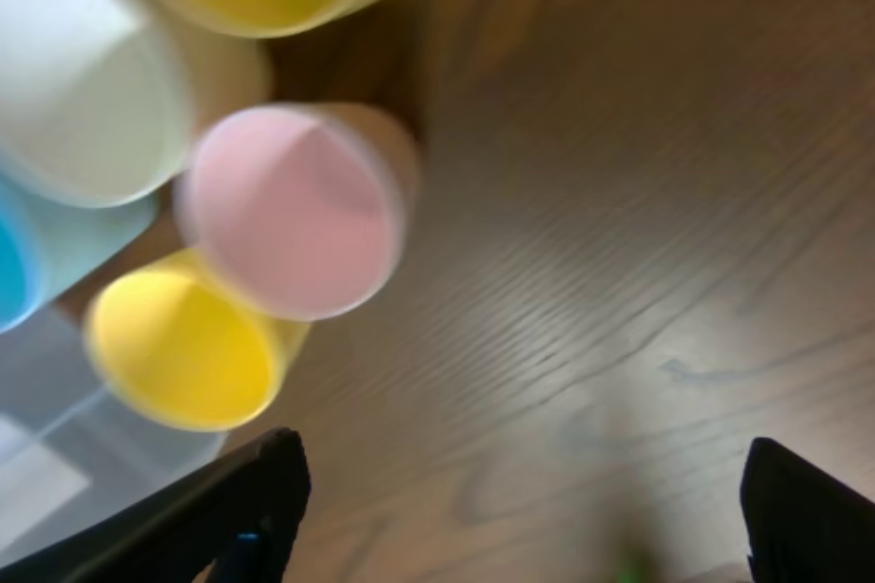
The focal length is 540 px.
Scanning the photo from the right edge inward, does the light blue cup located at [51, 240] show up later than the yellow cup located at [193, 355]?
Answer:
yes
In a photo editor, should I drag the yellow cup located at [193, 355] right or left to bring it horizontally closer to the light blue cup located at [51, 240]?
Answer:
left
